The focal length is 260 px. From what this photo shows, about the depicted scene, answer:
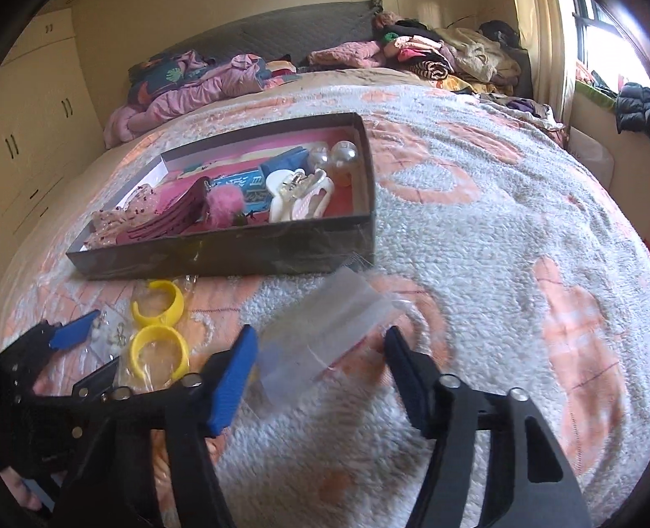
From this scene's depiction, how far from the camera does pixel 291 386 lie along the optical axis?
0.110 m

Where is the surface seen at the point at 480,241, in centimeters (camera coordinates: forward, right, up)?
(14.9, 10.5, 1.6)

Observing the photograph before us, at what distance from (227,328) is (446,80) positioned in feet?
5.399

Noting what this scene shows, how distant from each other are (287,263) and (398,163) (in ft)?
0.525

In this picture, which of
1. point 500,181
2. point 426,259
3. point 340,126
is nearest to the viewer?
point 426,259

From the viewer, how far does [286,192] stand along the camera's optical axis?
6.11 inches

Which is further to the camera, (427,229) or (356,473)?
(427,229)

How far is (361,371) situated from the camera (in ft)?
0.368

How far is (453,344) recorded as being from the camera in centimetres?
11.1

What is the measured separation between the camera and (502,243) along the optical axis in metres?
0.145

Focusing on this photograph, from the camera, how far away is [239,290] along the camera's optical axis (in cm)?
15.4

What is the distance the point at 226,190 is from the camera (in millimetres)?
173

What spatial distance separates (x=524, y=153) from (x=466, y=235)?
0.786ft

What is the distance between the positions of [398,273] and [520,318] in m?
0.079

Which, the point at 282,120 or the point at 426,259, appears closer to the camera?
the point at 426,259

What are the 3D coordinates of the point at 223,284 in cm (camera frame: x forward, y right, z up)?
(15.8, -6.6, -1.3)

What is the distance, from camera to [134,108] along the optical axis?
0.985m

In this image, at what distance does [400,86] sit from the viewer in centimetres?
58.1

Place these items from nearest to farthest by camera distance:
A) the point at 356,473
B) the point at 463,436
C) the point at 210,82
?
the point at 463,436
the point at 356,473
the point at 210,82

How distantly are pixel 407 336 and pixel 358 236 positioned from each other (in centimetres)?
5.7

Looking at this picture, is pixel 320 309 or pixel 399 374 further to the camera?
pixel 320 309

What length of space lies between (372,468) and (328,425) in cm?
2.9

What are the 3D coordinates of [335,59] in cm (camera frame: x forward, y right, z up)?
(119.2, 7.3, 126.2)
